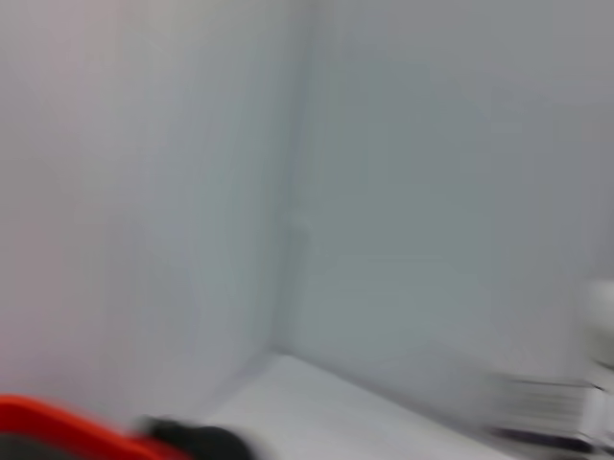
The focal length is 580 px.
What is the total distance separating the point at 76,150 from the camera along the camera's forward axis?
18.24 inches

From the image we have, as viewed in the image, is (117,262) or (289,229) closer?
(117,262)

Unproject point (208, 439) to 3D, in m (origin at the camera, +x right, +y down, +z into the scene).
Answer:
(-0.067, 0.151, 0.430)

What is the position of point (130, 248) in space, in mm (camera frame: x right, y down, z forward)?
(-164, 15, 570)

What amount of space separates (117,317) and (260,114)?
331 mm

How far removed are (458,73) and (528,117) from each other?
102mm

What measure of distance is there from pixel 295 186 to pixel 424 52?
0.250m

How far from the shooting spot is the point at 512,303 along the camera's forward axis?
790 mm

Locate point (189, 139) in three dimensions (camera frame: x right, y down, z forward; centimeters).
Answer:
(-11.7, -10.0, 61.9)

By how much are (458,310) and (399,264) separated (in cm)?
10.2

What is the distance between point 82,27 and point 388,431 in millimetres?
604

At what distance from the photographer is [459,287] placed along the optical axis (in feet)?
2.638

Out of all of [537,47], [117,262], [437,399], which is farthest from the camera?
[437,399]

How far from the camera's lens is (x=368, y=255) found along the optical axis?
83.1 cm

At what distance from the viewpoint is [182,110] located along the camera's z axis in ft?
1.944

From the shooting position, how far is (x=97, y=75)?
1.519 feet

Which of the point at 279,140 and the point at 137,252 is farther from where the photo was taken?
the point at 279,140

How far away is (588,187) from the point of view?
73.8cm

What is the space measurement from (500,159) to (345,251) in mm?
242

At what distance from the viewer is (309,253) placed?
85.8 centimetres

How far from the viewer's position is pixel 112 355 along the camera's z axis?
58.4 cm

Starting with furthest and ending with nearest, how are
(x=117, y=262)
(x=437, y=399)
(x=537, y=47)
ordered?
(x=437, y=399) → (x=537, y=47) → (x=117, y=262)

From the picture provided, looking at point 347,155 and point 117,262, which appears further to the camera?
point 347,155
